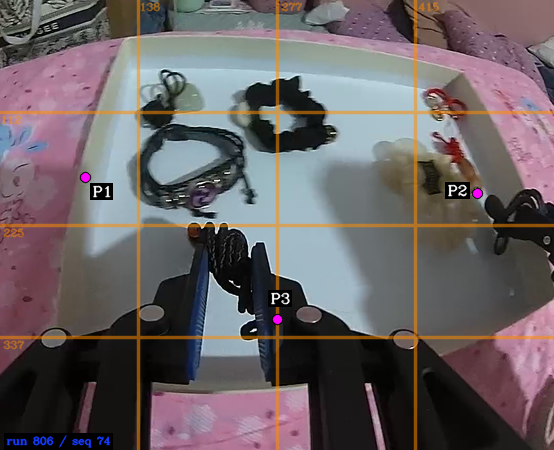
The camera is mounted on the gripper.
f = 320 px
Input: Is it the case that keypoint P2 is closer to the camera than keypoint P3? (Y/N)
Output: N.
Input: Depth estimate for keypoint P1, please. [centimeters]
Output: 14.9 cm.
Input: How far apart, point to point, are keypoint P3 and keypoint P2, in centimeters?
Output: 24.0 cm.
